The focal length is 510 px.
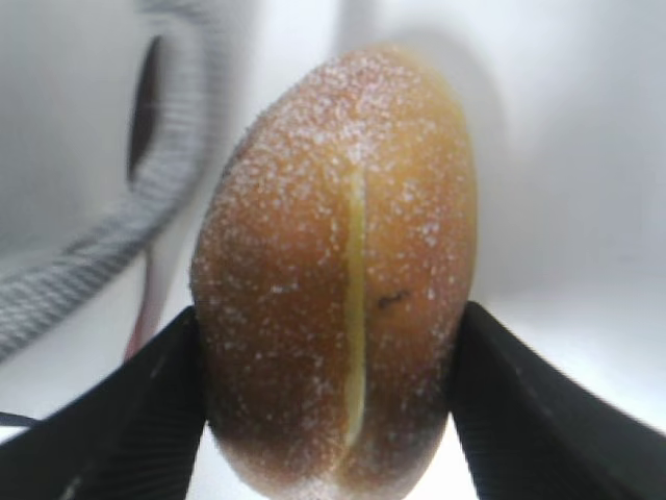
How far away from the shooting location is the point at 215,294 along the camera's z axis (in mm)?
107

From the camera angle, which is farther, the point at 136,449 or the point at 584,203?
the point at 584,203

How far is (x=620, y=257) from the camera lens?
123mm

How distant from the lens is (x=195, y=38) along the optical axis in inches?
6.66

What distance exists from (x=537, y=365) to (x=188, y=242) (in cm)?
13.4

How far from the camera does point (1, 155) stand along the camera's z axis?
17.0 centimetres

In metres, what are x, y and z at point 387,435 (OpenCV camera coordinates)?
(0.010, 0.041, 0.103)

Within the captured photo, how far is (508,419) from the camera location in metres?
0.086

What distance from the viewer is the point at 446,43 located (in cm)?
13.2

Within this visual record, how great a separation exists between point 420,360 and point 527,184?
0.186ft

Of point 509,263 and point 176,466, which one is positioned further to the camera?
point 509,263

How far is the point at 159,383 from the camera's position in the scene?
85 mm

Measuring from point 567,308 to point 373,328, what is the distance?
0.061 meters

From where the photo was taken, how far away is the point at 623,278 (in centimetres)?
12.3

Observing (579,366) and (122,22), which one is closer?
(579,366)

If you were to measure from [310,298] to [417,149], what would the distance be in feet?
0.121

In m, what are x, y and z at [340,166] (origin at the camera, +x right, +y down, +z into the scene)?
(0.001, -0.013, 0.102)
